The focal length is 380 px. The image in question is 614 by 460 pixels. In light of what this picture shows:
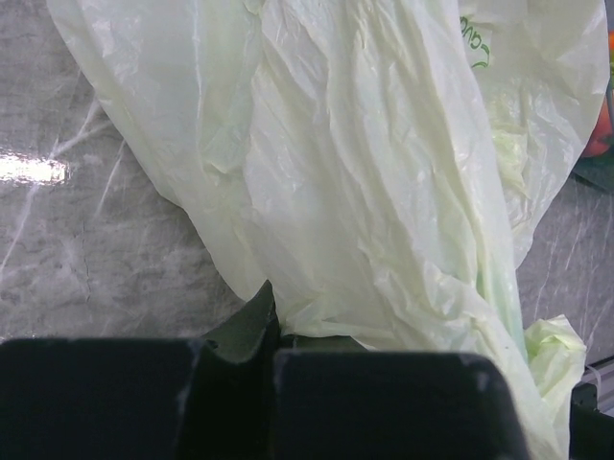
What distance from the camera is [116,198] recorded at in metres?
0.207

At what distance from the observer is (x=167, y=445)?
3.1 cm

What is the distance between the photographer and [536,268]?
0.455 m

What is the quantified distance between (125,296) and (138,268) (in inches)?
0.66

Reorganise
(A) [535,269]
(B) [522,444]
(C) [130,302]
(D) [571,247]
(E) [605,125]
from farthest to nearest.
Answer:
(D) [571,247]
(A) [535,269]
(E) [605,125]
(C) [130,302]
(B) [522,444]

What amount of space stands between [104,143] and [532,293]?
474 mm

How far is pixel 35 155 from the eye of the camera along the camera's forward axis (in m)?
0.187

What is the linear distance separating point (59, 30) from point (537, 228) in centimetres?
50.0

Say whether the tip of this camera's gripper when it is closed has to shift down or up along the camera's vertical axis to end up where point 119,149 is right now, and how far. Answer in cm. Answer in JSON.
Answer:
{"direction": "up", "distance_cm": 6.4}

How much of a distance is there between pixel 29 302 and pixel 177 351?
0.198 meters

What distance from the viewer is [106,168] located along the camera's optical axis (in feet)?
0.671

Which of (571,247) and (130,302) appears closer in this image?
(130,302)

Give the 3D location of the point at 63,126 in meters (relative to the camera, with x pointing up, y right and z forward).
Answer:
(0.055, -0.126, 0.194)

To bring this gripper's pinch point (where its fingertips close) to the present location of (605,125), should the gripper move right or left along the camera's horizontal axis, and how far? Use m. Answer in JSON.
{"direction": "right", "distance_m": 0.323}

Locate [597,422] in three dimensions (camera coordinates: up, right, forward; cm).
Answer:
(-21.6, 33.2, 42.4)

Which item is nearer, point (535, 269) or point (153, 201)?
point (153, 201)

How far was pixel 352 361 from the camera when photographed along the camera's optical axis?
0.112 feet

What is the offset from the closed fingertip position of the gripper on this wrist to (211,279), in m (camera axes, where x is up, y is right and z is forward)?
(-0.012, -0.053, 0.087)

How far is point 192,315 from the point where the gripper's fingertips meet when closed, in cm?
10.8

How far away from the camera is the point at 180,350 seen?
0.035 m

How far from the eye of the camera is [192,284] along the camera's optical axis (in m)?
0.230

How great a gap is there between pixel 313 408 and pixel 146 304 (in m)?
0.208

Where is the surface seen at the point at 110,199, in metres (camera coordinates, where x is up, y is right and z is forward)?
(0.018, -0.107, 0.206)

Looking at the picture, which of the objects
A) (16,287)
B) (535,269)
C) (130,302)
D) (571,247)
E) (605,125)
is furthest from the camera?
(571,247)

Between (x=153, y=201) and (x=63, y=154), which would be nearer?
(x=63, y=154)

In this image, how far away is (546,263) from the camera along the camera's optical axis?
18.45 inches
